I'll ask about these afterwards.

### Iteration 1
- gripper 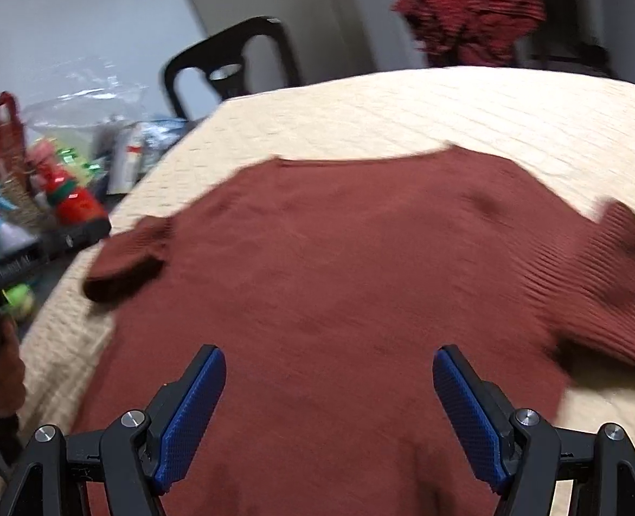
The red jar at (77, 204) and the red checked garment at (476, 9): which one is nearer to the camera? The red jar.
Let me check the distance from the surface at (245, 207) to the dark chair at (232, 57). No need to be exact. 68 cm.
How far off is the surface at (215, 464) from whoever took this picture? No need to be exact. 15 cm.
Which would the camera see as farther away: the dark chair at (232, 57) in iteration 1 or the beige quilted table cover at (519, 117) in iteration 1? The dark chair.

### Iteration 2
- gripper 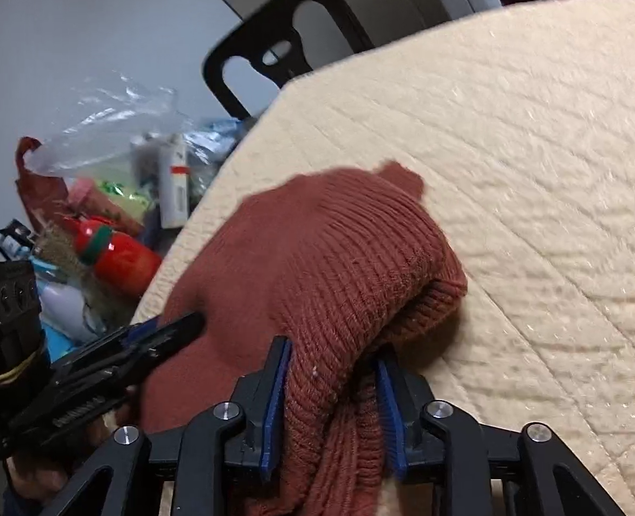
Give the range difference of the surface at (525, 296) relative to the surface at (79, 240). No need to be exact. -24 cm.
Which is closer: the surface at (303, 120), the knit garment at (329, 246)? The knit garment at (329, 246).
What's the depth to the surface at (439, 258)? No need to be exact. 12 cm.
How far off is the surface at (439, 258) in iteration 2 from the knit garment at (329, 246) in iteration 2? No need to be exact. 5 cm.
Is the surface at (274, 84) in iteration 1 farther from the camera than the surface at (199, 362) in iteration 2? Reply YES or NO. YES.
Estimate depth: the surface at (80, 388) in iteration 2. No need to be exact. 13 cm.
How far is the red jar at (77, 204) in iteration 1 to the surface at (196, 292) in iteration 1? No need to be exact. 36 cm.
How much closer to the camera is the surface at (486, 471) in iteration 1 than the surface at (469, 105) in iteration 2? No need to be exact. 15 cm.
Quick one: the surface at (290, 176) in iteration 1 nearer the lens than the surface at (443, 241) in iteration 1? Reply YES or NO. NO.
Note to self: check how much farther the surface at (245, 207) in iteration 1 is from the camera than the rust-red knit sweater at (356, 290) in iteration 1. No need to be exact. 11 cm.
